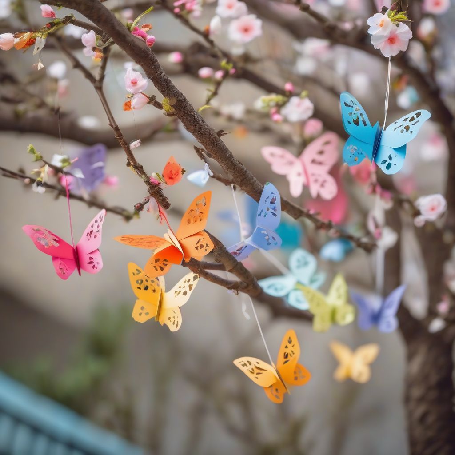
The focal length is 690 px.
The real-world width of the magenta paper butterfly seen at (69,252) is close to 0.090 meters.
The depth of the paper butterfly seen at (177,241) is 0.721 meters.
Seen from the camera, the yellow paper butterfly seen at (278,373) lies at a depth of 0.811 meters.
